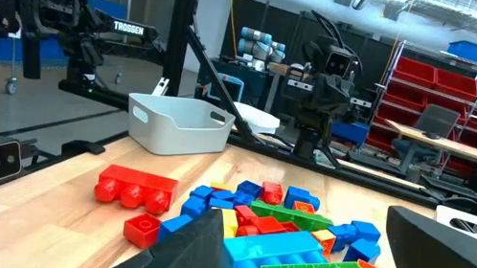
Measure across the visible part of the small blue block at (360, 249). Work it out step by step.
Actual size ~ 4.4 cm
Edges: (348, 249), (379, 251)
Apparent size = sqrt((379 - 348)**2 + (251 - 249)**2) = 31 px
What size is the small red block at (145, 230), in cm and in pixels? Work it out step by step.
Actual size ~ 3.8 cm
Edges: (124, 225), (157, 234)
Apparent size = sqrt((157 - 124)**2 + (234 - 225)**2) = 34 px
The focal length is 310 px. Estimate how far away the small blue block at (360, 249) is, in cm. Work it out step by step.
Distance = focal length * actual size / apparent size = 310 * 4.4 / 31 = 44.0 cm
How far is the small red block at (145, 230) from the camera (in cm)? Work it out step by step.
Distance = focal length * actual size / apparent size = 310 * 3.8 / 34 = 34.6 cm
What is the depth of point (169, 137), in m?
0.581
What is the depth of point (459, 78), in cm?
438.3
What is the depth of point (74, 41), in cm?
71.3
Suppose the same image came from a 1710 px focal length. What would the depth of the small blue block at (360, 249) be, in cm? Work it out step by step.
Distance = focal length * actual size / apparent size = 1710 * 4.4 / 31 = 242.7 cm
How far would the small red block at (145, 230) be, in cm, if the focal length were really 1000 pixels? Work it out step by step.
Distance = focal length * actual size / apparent size = 1000 * 3.8 / 34 = 111.8 cm
